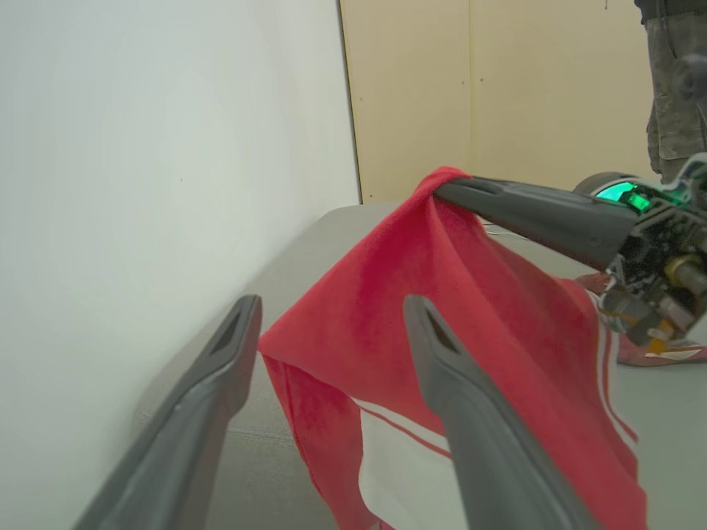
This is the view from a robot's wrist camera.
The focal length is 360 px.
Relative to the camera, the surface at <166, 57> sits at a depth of 61.4 centimetres.
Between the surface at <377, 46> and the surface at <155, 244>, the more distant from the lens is the surface at <377, 46>.
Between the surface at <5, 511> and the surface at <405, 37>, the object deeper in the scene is the surface at <405, 37>.
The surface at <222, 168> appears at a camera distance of 77.0 centimetres.
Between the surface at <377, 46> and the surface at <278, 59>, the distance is 45.8 centimetres.
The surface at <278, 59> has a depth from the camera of 99.4 centimetres.
